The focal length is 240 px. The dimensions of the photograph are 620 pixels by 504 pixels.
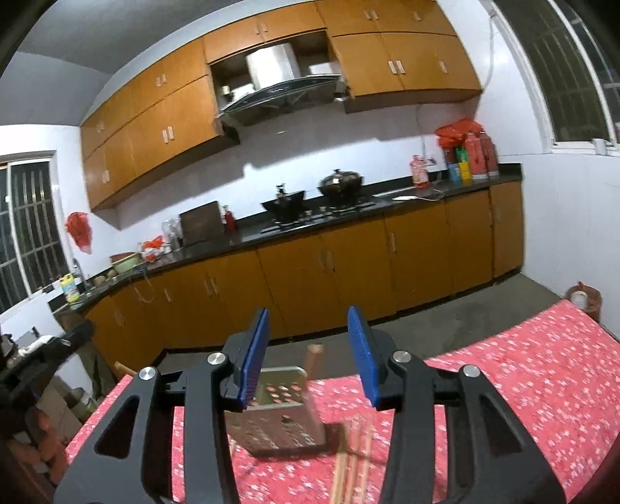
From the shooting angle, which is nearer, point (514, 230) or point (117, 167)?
point (514, 230)

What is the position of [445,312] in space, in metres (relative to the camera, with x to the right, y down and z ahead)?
(0.895, 0.401, 1.362)

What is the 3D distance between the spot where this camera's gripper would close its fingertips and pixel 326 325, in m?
1.462

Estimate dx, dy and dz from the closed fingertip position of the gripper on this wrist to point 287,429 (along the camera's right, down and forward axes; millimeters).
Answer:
(-29, 186, 109)

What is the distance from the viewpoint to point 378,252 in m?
1.360

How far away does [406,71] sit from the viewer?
1.212 meters

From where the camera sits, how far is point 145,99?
1.305 m

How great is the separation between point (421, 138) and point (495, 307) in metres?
1.422

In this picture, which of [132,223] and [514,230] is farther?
[132,223]

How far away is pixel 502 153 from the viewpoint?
1.292 metres

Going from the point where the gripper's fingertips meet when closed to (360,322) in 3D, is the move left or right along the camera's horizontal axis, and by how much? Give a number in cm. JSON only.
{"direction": "right", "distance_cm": 2.2}

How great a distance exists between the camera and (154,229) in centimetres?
198.7

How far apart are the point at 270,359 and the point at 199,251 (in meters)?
0.875

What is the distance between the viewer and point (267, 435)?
24.4 centimetres

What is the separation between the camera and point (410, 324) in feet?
4.558

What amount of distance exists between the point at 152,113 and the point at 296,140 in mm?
1224

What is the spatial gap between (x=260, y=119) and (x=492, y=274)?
6.939 feet

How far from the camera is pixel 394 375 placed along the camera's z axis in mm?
75

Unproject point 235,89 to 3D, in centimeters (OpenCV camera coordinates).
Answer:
(-62.1, -136.2, 160.7)

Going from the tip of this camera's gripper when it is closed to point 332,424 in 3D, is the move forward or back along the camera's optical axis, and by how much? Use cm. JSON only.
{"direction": "forward", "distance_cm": 17.8}

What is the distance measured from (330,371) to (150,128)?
7.006 feet

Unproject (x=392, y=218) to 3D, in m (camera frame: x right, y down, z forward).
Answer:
(0.474, -0.188, 1.303)

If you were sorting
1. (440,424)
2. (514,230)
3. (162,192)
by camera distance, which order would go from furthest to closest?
(162,192), (514,230), (440,424)

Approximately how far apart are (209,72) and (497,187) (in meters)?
2.181

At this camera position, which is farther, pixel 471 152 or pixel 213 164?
pixel 213 164

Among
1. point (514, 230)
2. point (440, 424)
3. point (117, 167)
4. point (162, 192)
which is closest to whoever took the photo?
point (440, 424)

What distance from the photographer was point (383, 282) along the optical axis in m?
1.413
